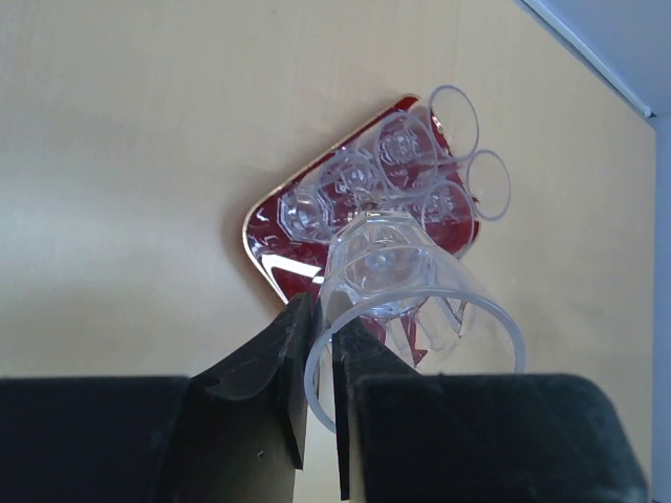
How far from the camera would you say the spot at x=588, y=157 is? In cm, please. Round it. approx. 63 centimetres
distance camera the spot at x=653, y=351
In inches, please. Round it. approx. 30 inches
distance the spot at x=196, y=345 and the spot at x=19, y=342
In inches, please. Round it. approx. 4 inches
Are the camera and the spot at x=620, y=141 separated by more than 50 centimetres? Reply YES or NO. YES
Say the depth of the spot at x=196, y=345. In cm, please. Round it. approx. 28 centimetres
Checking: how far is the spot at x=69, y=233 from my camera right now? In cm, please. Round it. approx. 24 centimetres
